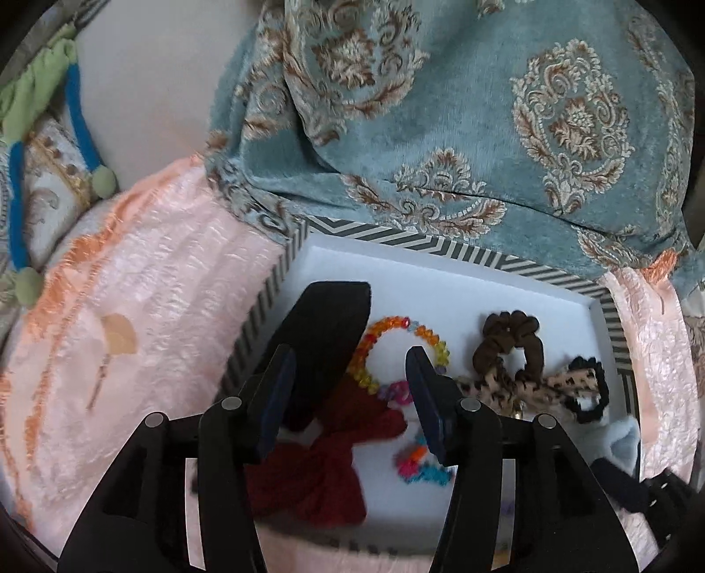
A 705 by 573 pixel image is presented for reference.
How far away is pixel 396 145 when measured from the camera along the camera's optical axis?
280 mm

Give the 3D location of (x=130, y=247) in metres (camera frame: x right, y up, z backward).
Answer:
(-0.258, 0.048, -0.242)

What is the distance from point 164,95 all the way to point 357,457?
0.54 meters

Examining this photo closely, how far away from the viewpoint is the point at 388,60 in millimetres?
217

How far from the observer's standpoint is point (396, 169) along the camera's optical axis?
288 mm

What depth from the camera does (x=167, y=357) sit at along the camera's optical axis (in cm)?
16.9

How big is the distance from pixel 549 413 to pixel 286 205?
12.49 inches

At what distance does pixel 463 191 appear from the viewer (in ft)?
0.91

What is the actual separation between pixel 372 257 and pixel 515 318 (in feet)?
0.43

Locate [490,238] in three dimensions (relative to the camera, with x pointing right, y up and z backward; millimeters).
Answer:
(154, 55, -265)

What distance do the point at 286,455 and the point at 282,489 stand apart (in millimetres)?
21

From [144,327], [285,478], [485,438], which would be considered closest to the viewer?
[485,438]

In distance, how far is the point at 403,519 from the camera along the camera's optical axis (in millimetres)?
119

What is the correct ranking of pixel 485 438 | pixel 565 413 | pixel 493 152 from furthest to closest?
pixel 493 152 → pixel 565 413 → pixel 485 438

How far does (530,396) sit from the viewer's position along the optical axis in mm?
150

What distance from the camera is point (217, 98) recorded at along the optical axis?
0.778 ft

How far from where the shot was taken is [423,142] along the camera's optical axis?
272mm

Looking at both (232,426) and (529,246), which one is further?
(529,246)

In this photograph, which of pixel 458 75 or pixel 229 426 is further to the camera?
pixel 458 75

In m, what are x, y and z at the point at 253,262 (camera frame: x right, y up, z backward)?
(-0.089, 0.024, -0.241)

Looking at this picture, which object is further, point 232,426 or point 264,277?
point 264,277

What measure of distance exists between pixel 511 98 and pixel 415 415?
1.112 ft
